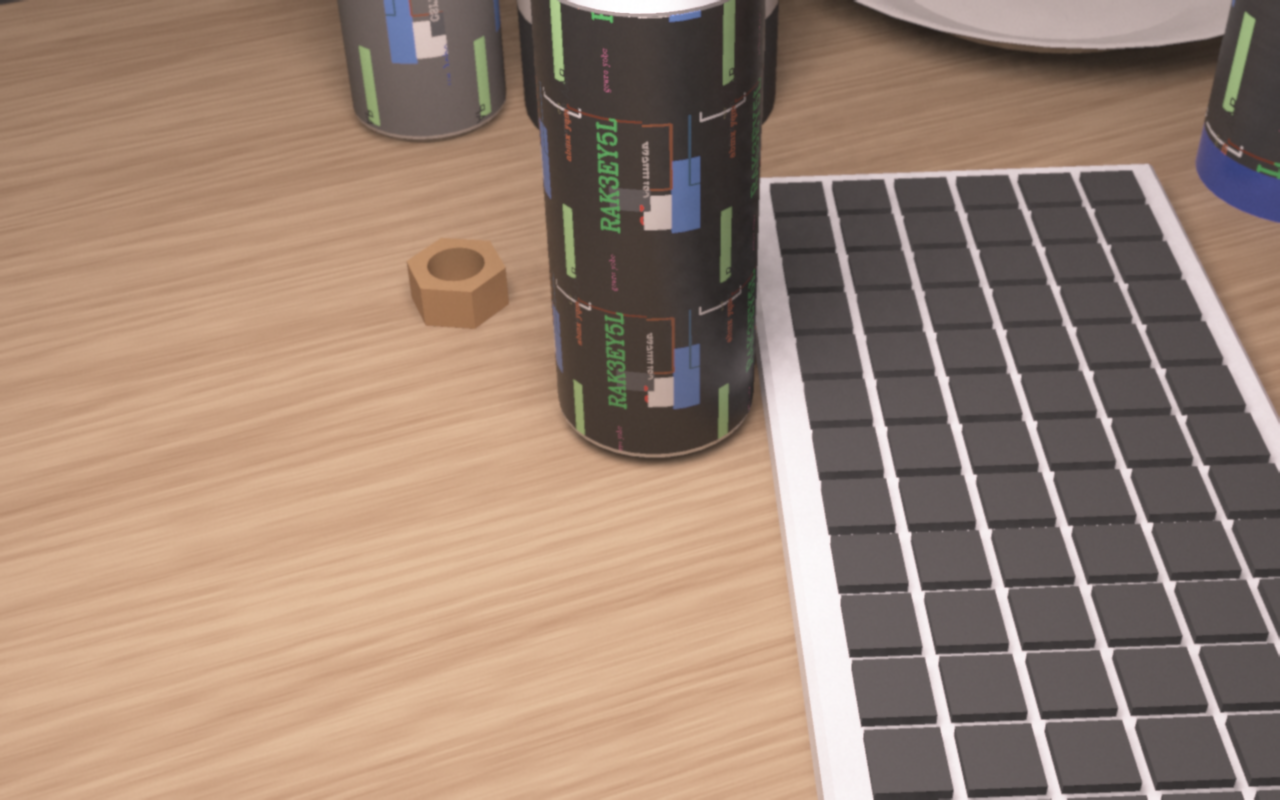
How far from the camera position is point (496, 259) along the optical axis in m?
0.480

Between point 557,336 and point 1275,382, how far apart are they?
0.198 meters

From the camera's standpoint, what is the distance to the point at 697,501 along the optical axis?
42.0 cm

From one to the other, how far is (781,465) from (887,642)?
6.5 centimetres

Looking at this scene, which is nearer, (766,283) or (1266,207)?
(766,283)

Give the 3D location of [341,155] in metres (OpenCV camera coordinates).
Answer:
(-0.100, -0.082, 0.551)

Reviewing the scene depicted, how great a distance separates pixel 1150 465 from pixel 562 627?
0.150 metres

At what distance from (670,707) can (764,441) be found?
93 millimetres

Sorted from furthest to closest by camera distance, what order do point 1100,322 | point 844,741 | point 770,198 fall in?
point 770,198 > point 1100,322 > point 844,741

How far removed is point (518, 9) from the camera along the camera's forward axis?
0.546 metres

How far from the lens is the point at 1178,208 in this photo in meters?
0.516

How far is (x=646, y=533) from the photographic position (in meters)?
0.411

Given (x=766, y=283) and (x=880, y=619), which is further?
(x=766, y=283)

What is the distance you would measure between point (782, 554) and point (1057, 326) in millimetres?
105

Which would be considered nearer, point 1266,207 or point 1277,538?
point 1277,538

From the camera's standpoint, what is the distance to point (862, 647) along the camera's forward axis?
14.13 inches

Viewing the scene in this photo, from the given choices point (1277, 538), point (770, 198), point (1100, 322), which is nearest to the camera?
point (1277, 538)

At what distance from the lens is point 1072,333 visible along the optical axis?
0.447 m

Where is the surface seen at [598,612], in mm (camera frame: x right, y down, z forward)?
(-10, 51, 391)

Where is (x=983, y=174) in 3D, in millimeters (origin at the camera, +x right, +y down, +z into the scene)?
(106, -70, 508)

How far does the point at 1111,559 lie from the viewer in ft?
1.239

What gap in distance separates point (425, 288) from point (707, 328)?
10.3cm

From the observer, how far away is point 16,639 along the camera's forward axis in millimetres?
389
